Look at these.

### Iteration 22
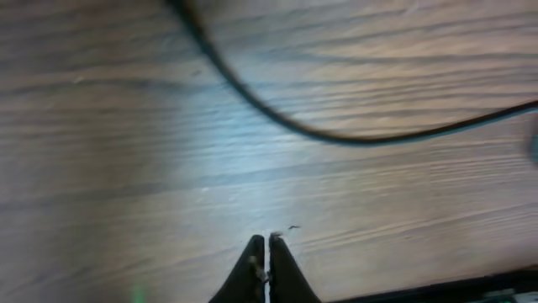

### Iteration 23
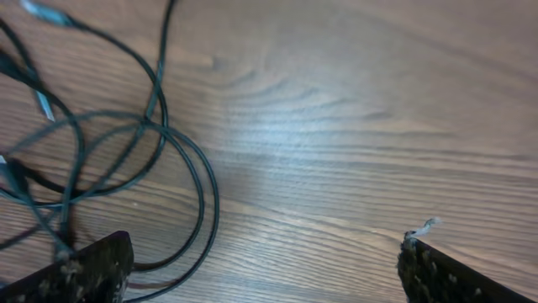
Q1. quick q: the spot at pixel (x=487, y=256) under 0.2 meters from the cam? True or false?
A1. false

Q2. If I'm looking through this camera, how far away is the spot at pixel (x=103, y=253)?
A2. 0.078 meters

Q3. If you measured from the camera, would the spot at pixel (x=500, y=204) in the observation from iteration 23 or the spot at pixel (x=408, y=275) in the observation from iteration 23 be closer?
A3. the spot at pixel (x=408, y=275) in the observation from iteration 23

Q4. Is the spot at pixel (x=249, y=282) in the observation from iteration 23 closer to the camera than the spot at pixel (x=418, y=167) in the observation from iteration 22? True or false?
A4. false

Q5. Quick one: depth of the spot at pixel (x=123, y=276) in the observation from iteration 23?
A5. 0.090 meters

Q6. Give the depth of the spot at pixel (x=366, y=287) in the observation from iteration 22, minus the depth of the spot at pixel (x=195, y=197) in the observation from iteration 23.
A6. 0.110 meters

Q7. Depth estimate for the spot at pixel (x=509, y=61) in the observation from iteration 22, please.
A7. 0.129 meters

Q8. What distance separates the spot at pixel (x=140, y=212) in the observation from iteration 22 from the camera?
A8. 0.176 meters

